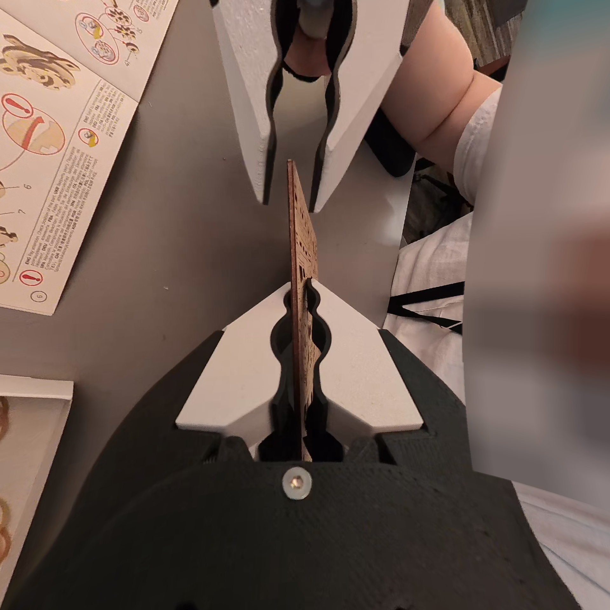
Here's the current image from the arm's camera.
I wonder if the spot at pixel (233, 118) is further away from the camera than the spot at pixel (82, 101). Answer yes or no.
yes
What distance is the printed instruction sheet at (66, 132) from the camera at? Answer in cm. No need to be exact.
roughly 14 centimeters
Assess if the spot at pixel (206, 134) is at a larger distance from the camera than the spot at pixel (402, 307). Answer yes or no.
no
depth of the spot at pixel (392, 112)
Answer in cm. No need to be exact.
roughly 32 centimeters
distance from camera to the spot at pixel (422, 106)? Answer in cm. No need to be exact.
roughly 31 centimeters
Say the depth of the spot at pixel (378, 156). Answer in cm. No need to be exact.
roughly 35 centimeters
